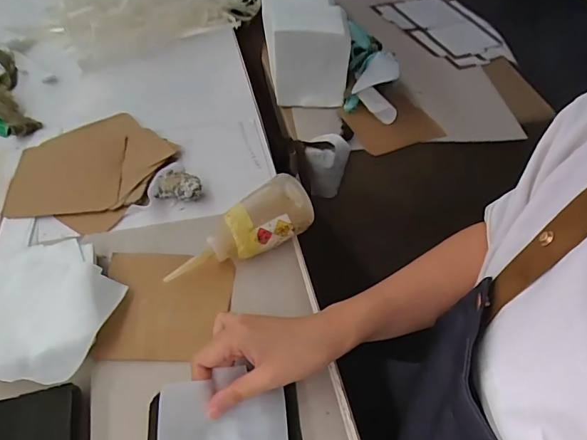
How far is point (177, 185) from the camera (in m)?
0.514
